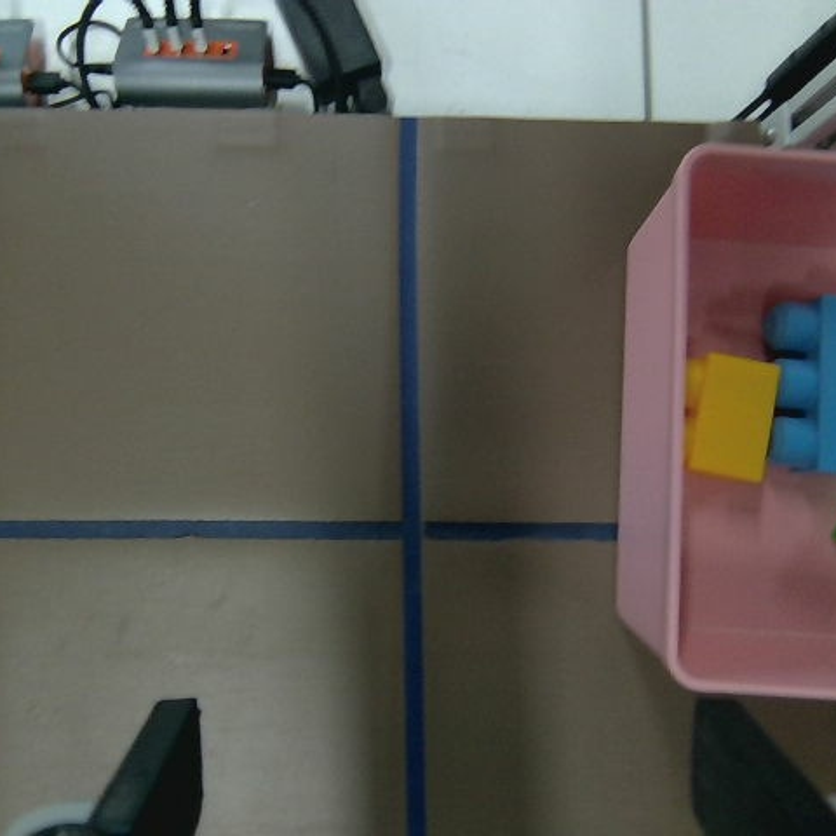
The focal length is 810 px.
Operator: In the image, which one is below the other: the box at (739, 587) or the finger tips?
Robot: the finger tips
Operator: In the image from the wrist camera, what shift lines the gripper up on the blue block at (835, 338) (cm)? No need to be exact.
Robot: 22 to the right, 7 up
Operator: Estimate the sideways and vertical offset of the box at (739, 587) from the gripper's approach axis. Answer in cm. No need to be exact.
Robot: 18 to the right, 7 down
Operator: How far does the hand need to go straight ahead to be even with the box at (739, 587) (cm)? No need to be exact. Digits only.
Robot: 28
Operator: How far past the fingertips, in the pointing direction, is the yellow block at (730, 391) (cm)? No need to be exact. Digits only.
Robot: 27
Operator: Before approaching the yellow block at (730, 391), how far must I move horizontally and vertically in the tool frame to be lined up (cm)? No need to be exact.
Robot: 16 to the right, 4 up
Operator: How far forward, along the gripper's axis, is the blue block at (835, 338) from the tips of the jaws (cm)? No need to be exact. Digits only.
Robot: 27
